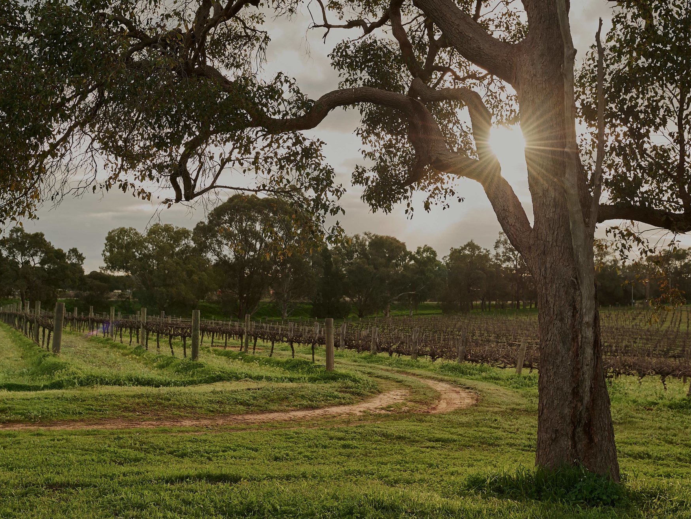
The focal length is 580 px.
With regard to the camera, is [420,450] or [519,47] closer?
[519,47]

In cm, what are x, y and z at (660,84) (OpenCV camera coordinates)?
(450, -251, 867)

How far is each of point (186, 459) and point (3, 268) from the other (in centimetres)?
7619

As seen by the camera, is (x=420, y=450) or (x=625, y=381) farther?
(x=625, y=381)

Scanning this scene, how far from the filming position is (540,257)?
6495mm

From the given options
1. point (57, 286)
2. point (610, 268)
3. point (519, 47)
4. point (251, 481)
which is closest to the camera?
point (251, 481)

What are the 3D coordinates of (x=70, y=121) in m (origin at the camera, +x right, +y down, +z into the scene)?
(-3.68, -1.85, 7.62)

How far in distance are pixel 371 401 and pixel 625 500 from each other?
869 cm

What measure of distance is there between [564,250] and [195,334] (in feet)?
49.7

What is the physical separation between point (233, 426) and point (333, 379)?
21.4ft

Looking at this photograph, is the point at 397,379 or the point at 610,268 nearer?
the point at 610,268

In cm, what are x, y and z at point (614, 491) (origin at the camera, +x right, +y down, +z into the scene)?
(255, 220, 572)

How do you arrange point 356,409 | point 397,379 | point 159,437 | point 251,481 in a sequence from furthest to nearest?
1. point 397,379
2. point 356,409
3. point 159,437
4. point 251,481

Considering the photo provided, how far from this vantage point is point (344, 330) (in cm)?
3500

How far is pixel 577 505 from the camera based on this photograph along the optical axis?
212 inches

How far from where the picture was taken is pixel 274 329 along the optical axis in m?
37.8

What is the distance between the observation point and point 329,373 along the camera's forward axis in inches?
653

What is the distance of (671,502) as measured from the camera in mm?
5614

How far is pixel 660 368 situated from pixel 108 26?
65.8 feet

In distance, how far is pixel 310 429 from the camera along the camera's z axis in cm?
966

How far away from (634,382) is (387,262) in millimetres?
49566

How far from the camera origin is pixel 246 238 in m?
50.1

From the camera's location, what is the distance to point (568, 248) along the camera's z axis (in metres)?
6.30
